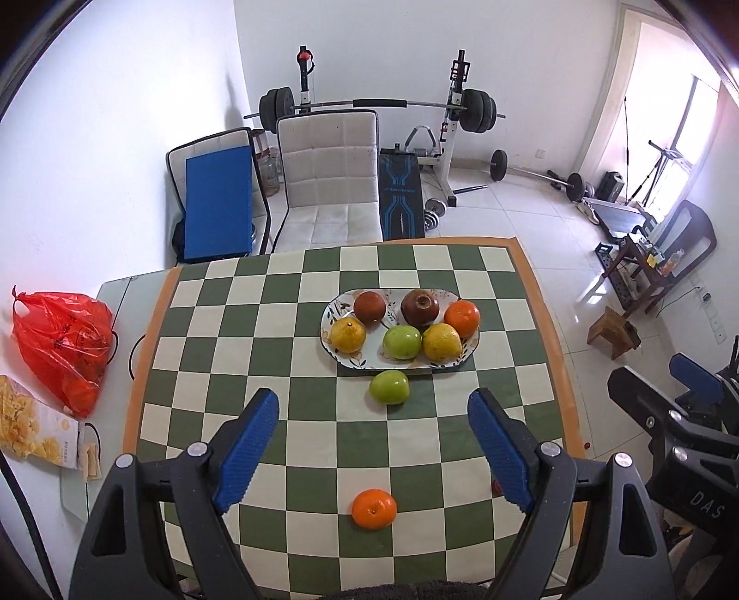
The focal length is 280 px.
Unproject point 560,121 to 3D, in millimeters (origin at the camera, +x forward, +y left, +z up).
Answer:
(1661, -1695, 1729)

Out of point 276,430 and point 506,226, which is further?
point 506,226

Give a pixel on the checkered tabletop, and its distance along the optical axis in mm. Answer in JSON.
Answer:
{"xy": [222, 369], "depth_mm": 456}

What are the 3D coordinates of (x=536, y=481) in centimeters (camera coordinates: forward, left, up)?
(6.4, -5.0, -5.0)

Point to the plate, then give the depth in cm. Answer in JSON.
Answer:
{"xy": [374, 349], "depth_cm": 47.5}

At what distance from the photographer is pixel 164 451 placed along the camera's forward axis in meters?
0.363

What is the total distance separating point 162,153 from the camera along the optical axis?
2.606ft

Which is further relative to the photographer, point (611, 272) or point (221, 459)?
point (611, 272)

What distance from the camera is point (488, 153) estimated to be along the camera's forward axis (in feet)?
6.783

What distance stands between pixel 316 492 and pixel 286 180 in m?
1.115

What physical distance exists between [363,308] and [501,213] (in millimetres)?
1852

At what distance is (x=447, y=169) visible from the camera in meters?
1.892

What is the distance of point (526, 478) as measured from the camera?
0.214ft

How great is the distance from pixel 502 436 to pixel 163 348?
618 millimetres

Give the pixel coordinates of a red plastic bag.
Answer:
[63,342]

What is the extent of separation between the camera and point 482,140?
195.6cm

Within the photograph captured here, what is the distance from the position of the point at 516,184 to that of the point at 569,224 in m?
0.604

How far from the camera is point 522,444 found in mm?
77

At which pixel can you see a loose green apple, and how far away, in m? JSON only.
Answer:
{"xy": [389, 387], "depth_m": 0.405}

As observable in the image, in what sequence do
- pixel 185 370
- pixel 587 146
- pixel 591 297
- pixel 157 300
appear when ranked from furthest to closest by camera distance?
pixel 587 146 → pixel 591 297 → pixel 157 300 → pixel 185 370

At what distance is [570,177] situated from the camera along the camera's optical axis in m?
1.982
